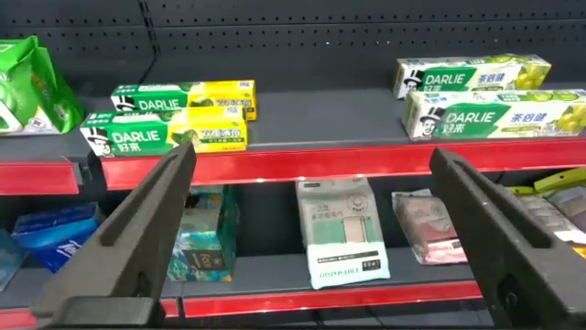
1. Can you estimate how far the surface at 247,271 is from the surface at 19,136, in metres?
about 0.471 m
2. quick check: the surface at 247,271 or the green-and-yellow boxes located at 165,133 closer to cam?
the green-and-yellow boxes located at 165,133
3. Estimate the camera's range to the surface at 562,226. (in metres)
about 0.744 m
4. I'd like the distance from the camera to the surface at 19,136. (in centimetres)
about 38.8 cm
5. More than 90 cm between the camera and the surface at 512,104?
no
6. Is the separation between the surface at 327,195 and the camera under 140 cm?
yes
